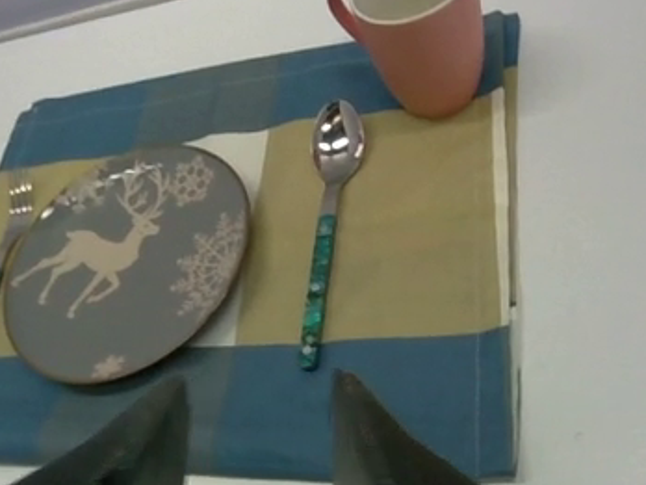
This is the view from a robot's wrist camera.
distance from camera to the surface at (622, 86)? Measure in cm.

Approximately 52cm.

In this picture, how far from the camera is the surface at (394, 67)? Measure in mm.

Approximately 512mm.

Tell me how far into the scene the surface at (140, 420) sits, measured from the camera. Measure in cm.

Approximately 11cm.

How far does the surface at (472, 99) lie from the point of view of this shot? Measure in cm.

Approximately 55cm.

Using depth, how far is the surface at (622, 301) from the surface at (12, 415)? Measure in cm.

Approximately 42cm.

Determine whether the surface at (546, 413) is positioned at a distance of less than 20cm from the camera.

No.

